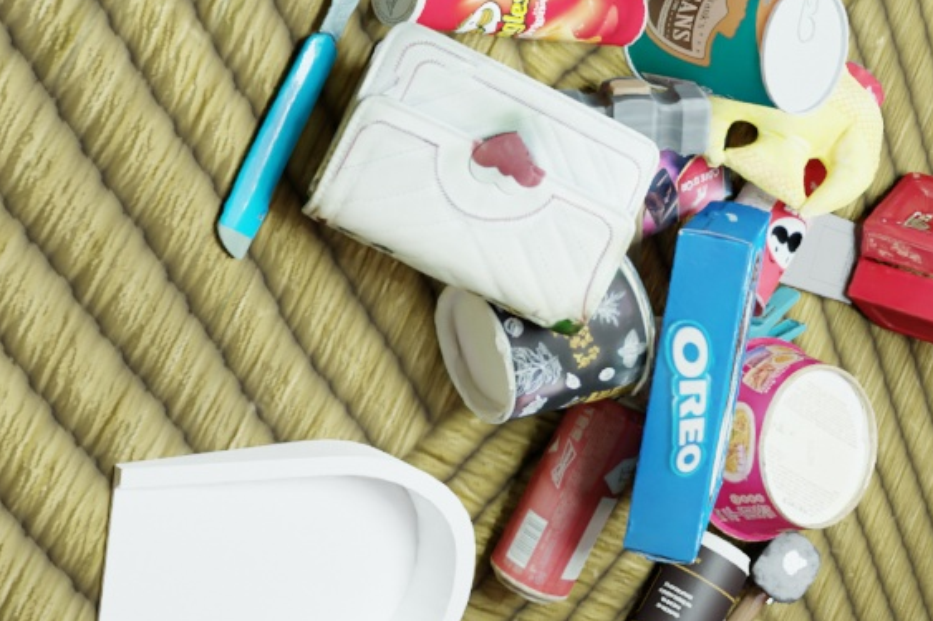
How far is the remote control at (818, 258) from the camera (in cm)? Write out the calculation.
Edges: (839, 216), (813, 294)
Physical span across the line of sight ~ 7.6 cm
Span in the image = sqrt((839 - 813)**2 + (294 - 216)**2) = 82 px
Focal length ~ 1520 px
Distance = focal length * physical span / span in the image = 1520 * 7.6 / 82 = 140.9 cm
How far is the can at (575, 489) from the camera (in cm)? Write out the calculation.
Edges: (622, 402), (516, 594)
Physical span across the line of sight ~ 16.8 cm
Span in the image = sqrt((622 - 516)**2 + (594 - 402)**2) = 219 px
Distance = focal length * physical span / span in the image = 1520 * 16.8 / 219 = 116.6 cm
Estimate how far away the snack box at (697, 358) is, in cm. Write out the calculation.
Edges: (729, 200), (660, 562)
Physical span across the line of sight ~ 27.8 cm
Span in the image = sqrt((729 - 660)**2 + (562 - 200)**2) = 369 px
Distance = focal length * physical span / span in the image = 1520 * 27.8 / 369 = 114.5 cm
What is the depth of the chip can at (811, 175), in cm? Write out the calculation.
Edges: (856, 63), (758, 310)
Physical span across the line of sight ~ 23.0 cm
Span in the image = sqrt((856 - 758)**2 + (310 - 63)**2) = 266 px
Distance = focal length * physical span / span in the image = 1520 * 23.0 / 266 = 131.4 cm
